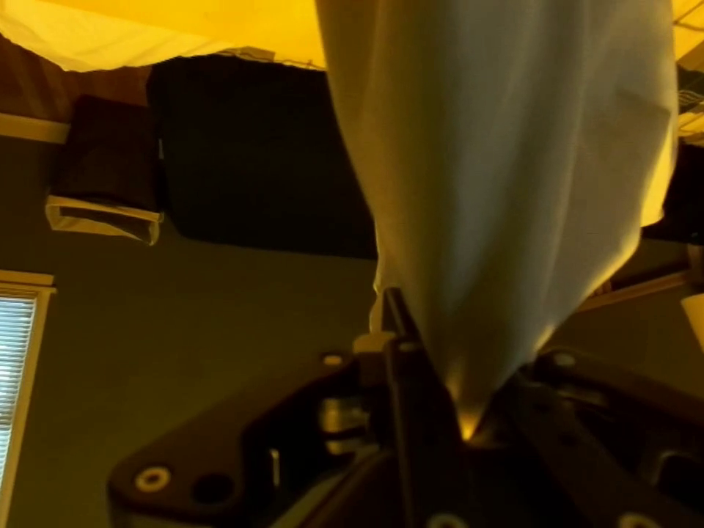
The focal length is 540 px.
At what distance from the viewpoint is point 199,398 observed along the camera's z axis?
2.400 meters

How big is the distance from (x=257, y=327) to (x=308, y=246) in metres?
0.459

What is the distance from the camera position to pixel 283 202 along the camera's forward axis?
83.54 inches

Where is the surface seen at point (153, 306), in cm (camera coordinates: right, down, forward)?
(-92.4, 20.0, 243.7)

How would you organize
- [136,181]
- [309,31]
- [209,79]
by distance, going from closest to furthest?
[309,31], [209,79], [136,181]

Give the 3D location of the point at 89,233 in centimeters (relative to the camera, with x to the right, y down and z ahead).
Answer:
(-123.1, -14.2, 242.9)

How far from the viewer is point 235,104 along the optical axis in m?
1.621

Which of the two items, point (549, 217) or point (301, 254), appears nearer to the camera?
point (549, 217)

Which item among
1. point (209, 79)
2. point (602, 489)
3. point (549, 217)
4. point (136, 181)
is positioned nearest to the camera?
point (602, 489)

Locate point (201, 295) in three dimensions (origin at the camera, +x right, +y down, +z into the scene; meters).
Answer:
(-0.719, 0.149, 2.511)

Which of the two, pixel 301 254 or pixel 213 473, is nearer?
pixel 213 473

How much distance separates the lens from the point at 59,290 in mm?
2339

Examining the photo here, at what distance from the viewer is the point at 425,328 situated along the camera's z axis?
0.383 ft

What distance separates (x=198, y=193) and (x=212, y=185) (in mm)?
98

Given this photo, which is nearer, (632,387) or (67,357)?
(632,387)

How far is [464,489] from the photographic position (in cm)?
7.6

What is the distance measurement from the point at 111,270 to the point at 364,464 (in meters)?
2.584

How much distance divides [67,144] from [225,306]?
98.9cm

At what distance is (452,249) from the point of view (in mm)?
112

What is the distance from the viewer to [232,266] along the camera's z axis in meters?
2.581

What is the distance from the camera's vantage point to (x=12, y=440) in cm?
216.9

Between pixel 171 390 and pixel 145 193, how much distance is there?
0.887 metres

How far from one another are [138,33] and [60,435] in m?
2.252
